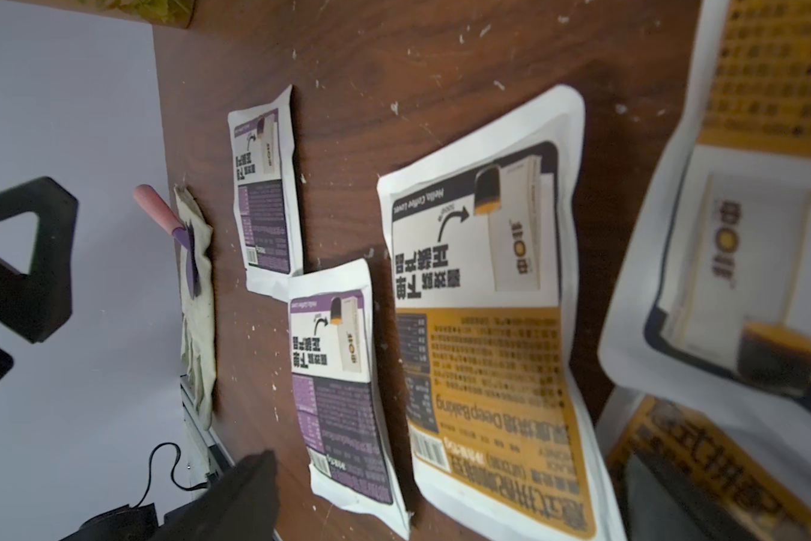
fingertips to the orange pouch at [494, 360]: 3.5 cm.
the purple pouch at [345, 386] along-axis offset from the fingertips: 8.8 cm.
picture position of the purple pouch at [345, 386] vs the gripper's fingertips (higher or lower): Higher.
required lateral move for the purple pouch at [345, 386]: Left.
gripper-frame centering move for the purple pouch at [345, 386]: Left 4.3 cm and down 5.8 cm.
